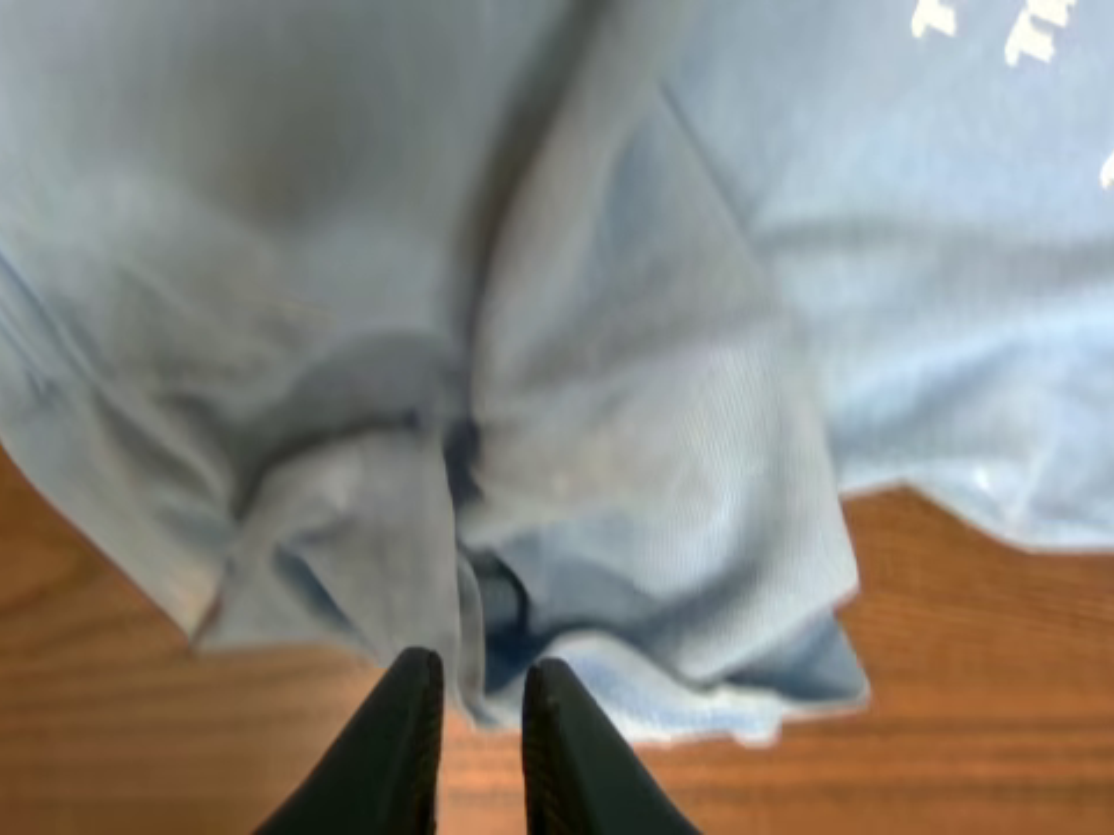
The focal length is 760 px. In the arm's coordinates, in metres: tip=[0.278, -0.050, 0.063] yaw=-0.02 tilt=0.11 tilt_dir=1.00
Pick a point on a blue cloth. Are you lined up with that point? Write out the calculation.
Blue cloth: at (446, 305)
Going straight down, the gripper lands at: (466, 474)
Error right in the image ≈ -0.004 m
Error up in the image ≈ 0.034 m
Image right, in the arm's axes = (cos(yaw), sin(yaw)) = (cos(-0.02), sin(-0.02)) = (1.000, -0.020)
Image up, in the arm's axes = (-sin(yaw), cos(yaw)) = (0.020, 1.000)
Move = error right × image right + error up × image up = -0.004 × (1.000, -0.020) + 0.034 × (0.020, 1.000) = (-0.003, 0.034) m
New position = tip + move = (0.278, -0.050) + (-0.003, 0.034) = (0.275, -0.016) m
Length of the move = √((-0.003)² + 0.034²) = 0.034 m
Lined up (within 0.02 m)? 0.034 ≥ 0.02, so no
